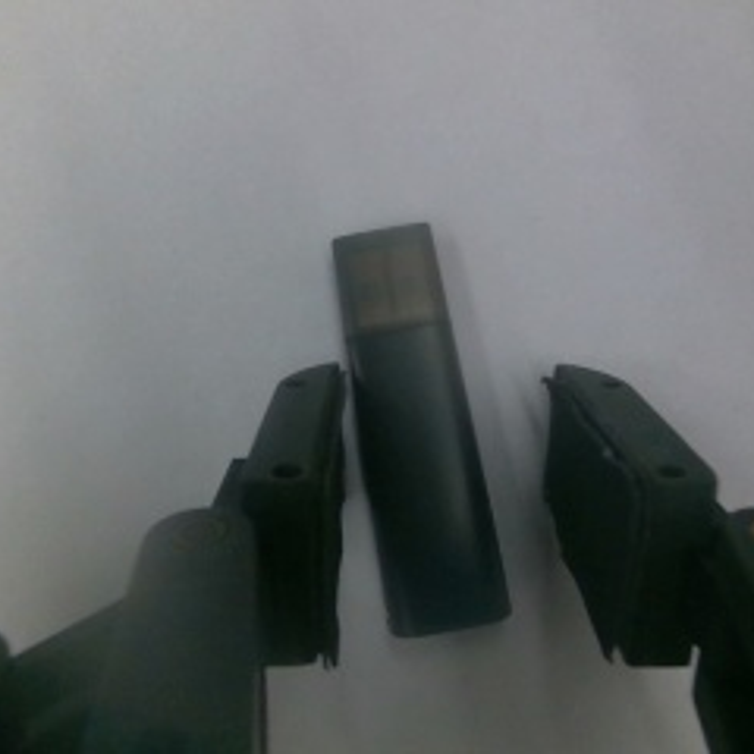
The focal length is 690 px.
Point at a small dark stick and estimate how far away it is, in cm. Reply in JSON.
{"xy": [422, 441], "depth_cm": 10.3}
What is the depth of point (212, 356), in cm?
11.3
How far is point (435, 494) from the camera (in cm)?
10.2
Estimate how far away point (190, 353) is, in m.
0.114
